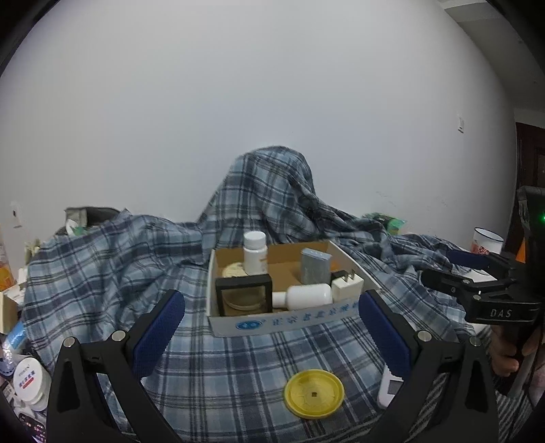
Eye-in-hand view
> Is the surface at (199, 140) more than 30 cm from where the picture was taken? (yes/no)
Yes.
> The surface at (282, 288) — depth? Use centimetres.
34.3 cm.
> Is the gap between the camera and the surface at (263, 120) smaller than 100 cm? (yes/no)
Yes.
> Between the surface at (444, 207) and the surface at (346, 307), which is further from where the shot was taken?
The surface at (444, 207).
> Depth comparison between the surface at (331, 387) and the surface at (255, 322): which is farther?
The surface at (255, 322).
> Determine the distance from the surface at (346, 307) to the surface at (444, 207). Use centimetres.
101.9 cm.
> How far does the surface at (263, 120) sit from the surface at (255, 322)? Use centimetres.
48.1 cm.
> Distance, the surface at (282, 288) to the surface at (199, 140)? Use centimetres.
40.5 cm.
